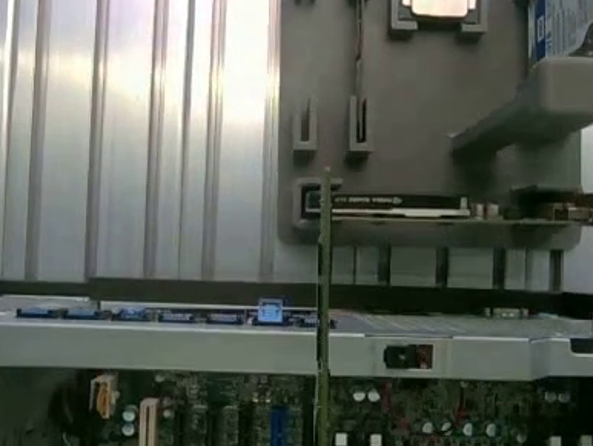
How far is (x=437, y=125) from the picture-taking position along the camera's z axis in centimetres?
41.3

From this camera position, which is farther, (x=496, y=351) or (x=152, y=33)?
(x=152, y=33)

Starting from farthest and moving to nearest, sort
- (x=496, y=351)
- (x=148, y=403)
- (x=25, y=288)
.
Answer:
(x=25, y=288)
(x=148, y=403)
(x=496, y=351)

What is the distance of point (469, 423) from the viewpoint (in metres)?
0.38

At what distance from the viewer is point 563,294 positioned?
40.1 centimetres

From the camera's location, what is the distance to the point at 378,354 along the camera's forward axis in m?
0.24

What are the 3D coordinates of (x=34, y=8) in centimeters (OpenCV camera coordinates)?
(-17.9, -14.6, 41.6)

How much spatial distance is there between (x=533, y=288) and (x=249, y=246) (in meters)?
0.20

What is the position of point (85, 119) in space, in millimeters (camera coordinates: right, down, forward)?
(-143, -70, 412)

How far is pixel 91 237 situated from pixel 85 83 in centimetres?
10.5

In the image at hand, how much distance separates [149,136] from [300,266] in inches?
5.32

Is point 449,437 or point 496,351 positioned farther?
point 449,437

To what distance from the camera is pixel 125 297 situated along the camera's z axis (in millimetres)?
387

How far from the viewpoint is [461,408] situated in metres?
0.39

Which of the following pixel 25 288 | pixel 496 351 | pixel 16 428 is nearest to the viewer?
pixel 496 351

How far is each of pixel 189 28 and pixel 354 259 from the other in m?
0.19

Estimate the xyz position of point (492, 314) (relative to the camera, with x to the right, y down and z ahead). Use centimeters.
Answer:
(12.5, 5.9, 38.4)

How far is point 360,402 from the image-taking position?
386 millimetres

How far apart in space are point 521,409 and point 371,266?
13.6 cm

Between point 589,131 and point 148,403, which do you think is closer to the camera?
point 148,403

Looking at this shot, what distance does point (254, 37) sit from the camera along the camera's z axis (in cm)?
42.2

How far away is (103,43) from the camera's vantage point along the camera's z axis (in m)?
0.42

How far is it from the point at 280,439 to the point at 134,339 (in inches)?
6.92
